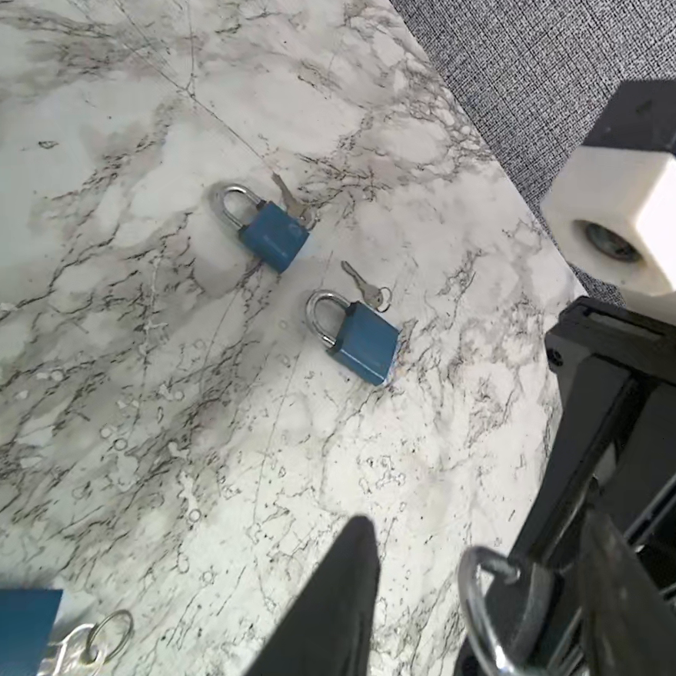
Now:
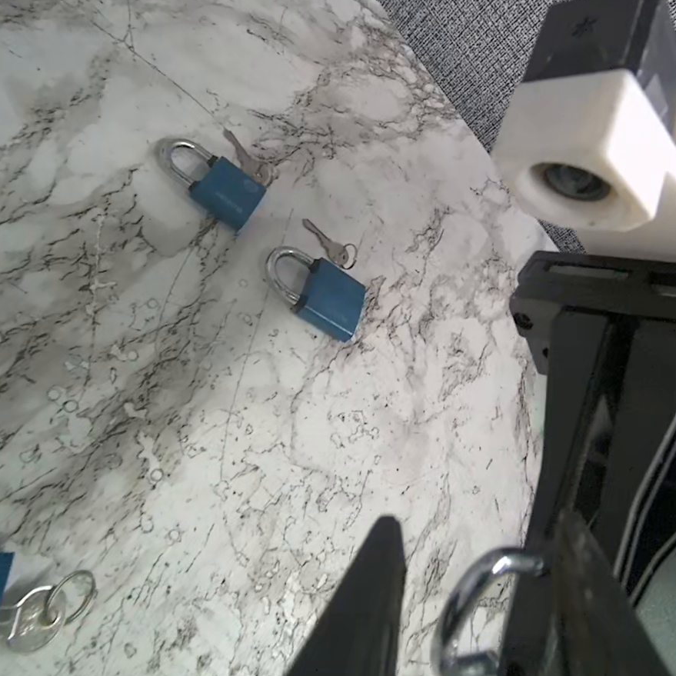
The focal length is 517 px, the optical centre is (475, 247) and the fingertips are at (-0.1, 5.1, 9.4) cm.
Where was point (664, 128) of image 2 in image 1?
out of view
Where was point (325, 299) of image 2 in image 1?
[359, 342]
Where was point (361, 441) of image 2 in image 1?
[388, 487]
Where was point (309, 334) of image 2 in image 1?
[343, 376]
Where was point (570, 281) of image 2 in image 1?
[604, 330]
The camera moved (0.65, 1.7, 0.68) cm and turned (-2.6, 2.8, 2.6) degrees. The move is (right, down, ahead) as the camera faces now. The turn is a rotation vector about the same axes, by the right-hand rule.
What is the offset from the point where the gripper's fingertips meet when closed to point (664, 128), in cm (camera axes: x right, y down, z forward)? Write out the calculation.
In image 1: out of view, so can't triangulate
Estimated depth ≈ 11.9 cm
Right of the camera = (x - centre x) * depth / focal length = (664 - 475) * 11.9 / 517 = 4.4 cm
Down from the camera = (y - centre y) * depth / focal length = (128 - 247) * 11.9 / 517 = -2.7 cm
From the fingertips = (right, down, depth) - fingertips = (4.4, -2.7, 11.9) - (-0.1, 5.1, 9.4) = (4.5, -7.8, 2.5) cm
If I closed now, would that point be between the fingertips? no
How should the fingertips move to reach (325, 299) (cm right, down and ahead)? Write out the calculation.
In image 1: (359, 342)
Lens distortion: small, but non-square pixels can throw off triangulation
Estimated depth ≈ 34.3 cm
Right of the camera ≈ -10.0 cm
Down from the camera ≈ 3.2 cm
From the fingertips = (right, down, depth) - fingertips = (-10.0, 3.2, 34.3) - (-0.1, 5.1, 9.4) = (-9.9, -1.9, 24.9) cm
If I closed now, would that point be between the fingertips? no
